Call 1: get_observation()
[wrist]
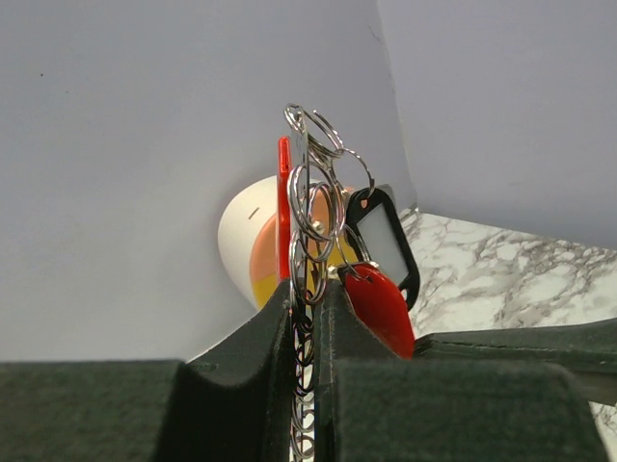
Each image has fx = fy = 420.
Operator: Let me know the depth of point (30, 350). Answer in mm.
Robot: 593 mm
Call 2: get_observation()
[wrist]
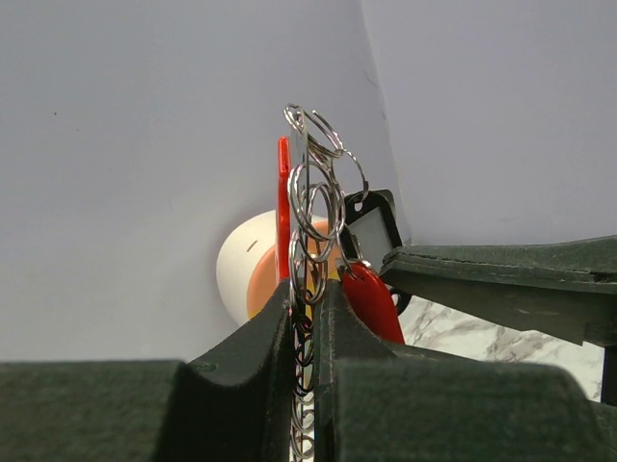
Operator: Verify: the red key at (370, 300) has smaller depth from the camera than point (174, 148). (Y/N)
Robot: Y
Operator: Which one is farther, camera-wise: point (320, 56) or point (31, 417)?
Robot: point (320, 56)
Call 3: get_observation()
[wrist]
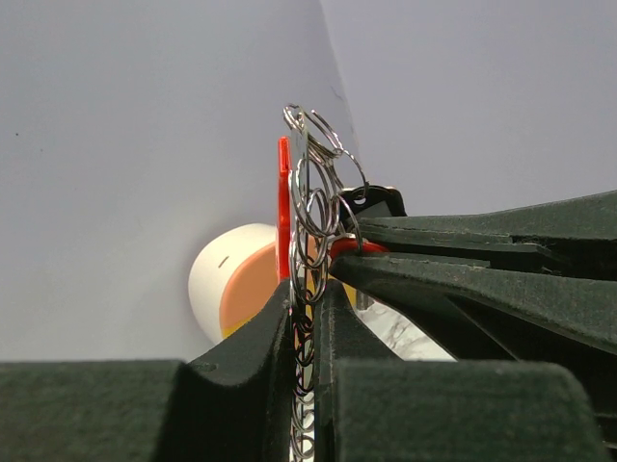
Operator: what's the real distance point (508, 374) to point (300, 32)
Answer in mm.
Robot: 894 mm
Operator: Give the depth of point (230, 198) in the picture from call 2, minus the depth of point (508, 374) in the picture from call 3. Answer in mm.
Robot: 703 mm
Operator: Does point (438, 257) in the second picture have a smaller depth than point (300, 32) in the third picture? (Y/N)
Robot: Y
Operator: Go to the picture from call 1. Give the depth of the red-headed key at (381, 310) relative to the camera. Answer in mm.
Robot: 123 mm
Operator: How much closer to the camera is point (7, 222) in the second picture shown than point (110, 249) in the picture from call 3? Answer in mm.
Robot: 98 mm
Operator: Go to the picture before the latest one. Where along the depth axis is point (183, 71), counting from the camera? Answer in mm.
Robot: 650 mm
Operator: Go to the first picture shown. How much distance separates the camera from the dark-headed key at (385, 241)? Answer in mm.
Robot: 139 mm
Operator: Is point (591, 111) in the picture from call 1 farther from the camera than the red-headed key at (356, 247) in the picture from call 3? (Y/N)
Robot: Y
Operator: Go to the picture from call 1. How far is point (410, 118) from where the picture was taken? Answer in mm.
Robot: 927 mm
